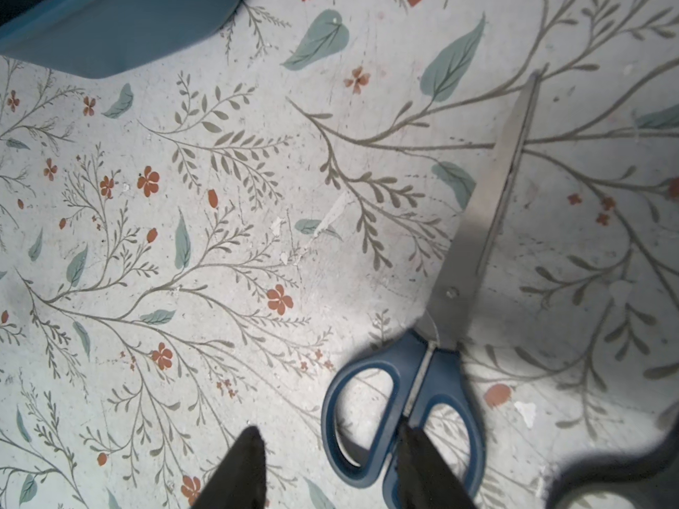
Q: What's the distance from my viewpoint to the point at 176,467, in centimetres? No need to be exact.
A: 21
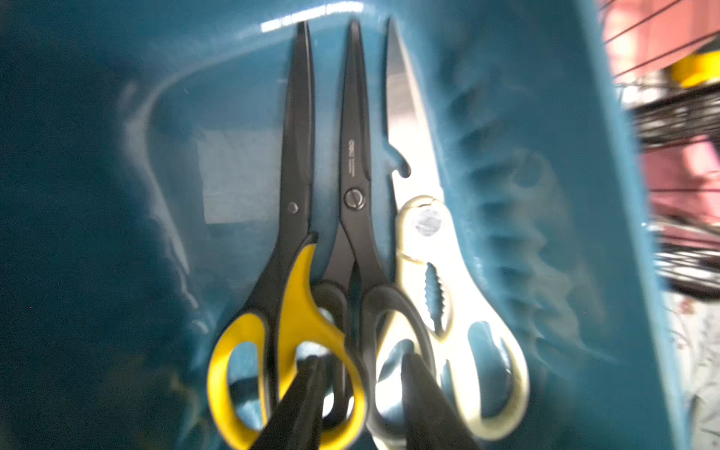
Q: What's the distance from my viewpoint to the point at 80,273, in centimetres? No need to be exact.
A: 8
